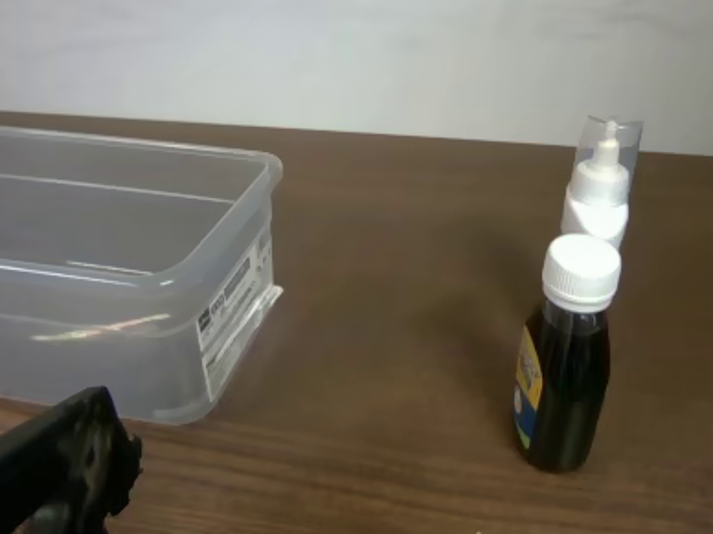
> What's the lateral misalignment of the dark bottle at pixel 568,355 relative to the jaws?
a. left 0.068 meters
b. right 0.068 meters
b
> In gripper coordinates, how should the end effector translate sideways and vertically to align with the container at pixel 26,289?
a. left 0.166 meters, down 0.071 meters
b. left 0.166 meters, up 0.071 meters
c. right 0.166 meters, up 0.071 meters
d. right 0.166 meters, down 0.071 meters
a
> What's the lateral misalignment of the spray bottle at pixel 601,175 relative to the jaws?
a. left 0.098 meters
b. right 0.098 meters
b
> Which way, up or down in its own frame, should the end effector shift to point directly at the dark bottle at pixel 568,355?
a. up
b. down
b
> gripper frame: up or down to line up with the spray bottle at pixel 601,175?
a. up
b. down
b
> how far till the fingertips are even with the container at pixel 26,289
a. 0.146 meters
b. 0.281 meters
a
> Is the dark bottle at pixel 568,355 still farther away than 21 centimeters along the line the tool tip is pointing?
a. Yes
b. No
b
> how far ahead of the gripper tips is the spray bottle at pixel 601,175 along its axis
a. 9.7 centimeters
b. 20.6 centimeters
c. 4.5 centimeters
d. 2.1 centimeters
b
